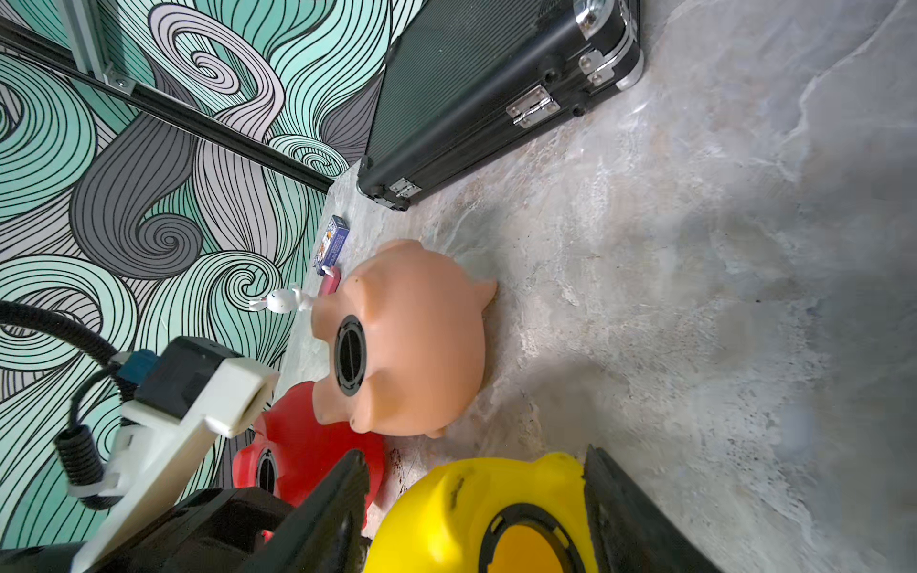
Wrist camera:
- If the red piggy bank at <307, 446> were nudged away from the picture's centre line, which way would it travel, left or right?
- Left
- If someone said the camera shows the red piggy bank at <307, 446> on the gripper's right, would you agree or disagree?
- Disagree
